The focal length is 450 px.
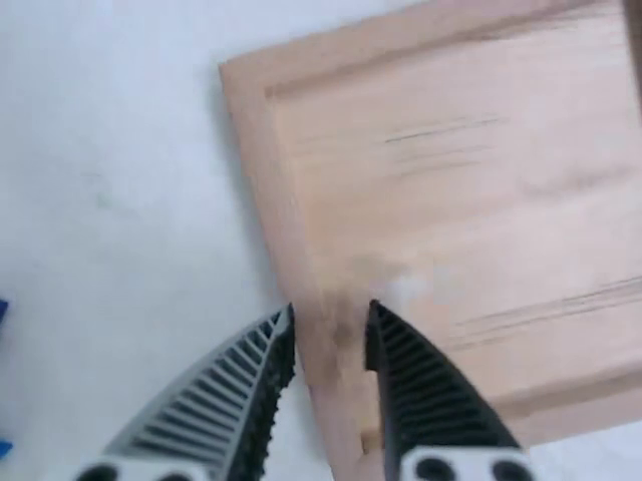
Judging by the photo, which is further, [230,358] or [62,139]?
[62,139]

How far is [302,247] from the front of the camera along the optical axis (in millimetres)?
133

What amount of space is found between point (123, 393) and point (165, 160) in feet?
0.236

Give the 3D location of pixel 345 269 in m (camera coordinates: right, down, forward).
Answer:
(0.007, 0.008, 0.133)

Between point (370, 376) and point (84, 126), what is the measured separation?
4.39 inches

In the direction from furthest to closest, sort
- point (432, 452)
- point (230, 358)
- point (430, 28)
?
point (430, 28) → point (230, 358) → point (432, 452)

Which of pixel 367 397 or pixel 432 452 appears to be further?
pixel 367 397

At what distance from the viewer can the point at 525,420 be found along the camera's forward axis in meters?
0.134

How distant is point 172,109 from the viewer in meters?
0.131

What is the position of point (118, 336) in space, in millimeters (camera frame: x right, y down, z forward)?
(-61, 29, 138)

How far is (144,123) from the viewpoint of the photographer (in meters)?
0.132

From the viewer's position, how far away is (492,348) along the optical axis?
0.133 m

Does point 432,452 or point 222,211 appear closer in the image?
point 432,452

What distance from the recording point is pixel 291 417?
13.8cm

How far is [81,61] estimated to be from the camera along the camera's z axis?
0.430 ft

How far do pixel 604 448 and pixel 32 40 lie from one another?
20.6cm

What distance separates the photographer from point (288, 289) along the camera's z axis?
13.4 centimetres

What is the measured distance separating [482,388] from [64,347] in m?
0.126

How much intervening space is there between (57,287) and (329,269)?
82mm

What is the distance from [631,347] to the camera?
13.1 cm

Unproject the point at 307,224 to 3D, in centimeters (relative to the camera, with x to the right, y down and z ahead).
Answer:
(-0.4, -0.5, 13.2)

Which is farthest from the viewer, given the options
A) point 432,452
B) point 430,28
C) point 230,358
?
point 430,28

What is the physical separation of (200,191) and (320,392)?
6.9 cm
